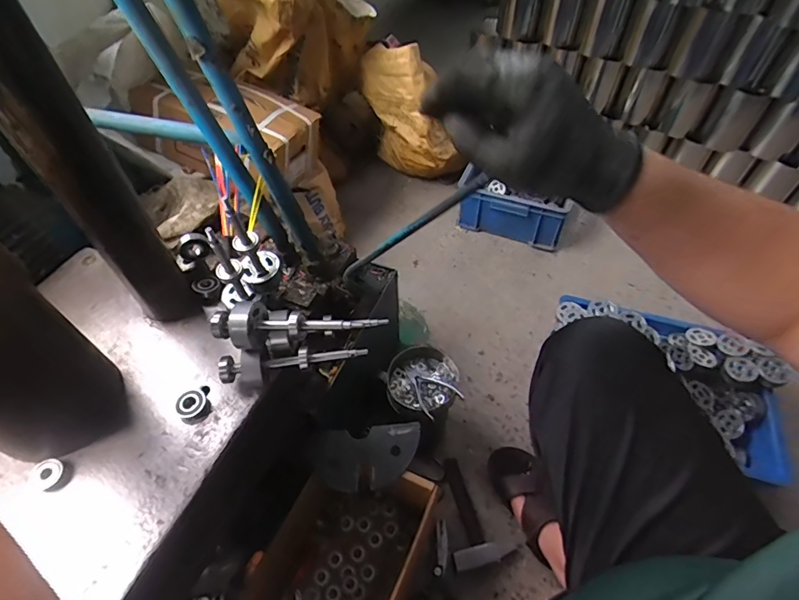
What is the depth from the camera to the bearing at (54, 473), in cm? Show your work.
Edge pixels: (30, 474), (72, 474)
Actual span parallel to the image plane ≈ 4.3 cm
Span in pixels = 72 - 30 = 42 px
Focal length ≈ 450 px
Depth = focal length · actual span / span in pixels = 450 · 4.3 / 42 = 46.1 cm
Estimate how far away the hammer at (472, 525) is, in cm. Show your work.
Edge pixels: (443, 460), (512, 552)
Actual span parallel to the image plane ≈ 21.5 cm
Span in pixels = √((512 - 443)² + (552 - 460)²) = 115 px
Depth = focal length · actual span / span in pixels = 450 · 21.5 / 115 = 84.1 cm
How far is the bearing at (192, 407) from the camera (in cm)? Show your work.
Edge pixels: (192, 390), (192, 423)
Actual span parallel to the image plane ≈ 3.8 cm
Span in pixels = 423 - 390 = 33 px
Depth = focal length · actual span / span in pixels = 450 · 3.8 / 33 = 51.8 cm
